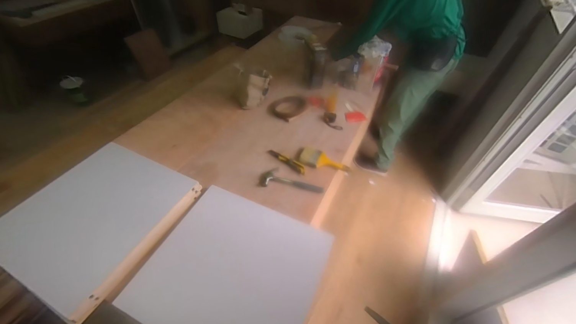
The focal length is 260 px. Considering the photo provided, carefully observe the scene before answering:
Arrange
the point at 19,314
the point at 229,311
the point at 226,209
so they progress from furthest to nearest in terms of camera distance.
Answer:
the point at 19,314 > the point at 226,209 > the point at 229,311

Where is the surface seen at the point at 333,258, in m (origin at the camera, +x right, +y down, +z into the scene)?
(0.241, 0.517, 1.372)

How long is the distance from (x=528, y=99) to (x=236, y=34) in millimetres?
2401

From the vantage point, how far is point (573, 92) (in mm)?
1040

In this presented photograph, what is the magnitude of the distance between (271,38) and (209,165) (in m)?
1.274

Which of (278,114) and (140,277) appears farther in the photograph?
(278,114)

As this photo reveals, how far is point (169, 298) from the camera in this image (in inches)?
29.46

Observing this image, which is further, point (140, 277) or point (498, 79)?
point (498, 79)

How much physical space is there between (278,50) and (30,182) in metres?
1.576

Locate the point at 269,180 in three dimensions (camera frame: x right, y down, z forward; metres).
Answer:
(-0.073, 0.073, 1.029)

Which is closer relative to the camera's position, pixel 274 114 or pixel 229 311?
pixel 229 311

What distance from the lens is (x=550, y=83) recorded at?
102.4cm

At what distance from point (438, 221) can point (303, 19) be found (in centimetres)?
178.1

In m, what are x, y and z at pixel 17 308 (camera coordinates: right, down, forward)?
(-1.186, 0.640, 1.120)

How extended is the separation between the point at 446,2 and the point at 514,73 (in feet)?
1.635

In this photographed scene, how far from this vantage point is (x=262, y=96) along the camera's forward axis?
4.650 feet

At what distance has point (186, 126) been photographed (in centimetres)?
121.3

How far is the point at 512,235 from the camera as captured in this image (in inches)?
51.83

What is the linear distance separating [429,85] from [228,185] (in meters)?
1.123

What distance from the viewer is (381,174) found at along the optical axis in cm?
172.5

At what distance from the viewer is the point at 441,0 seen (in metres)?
1.181

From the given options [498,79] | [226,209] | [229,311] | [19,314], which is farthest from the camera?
[498,79]

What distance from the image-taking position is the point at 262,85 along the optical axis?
4.363ft
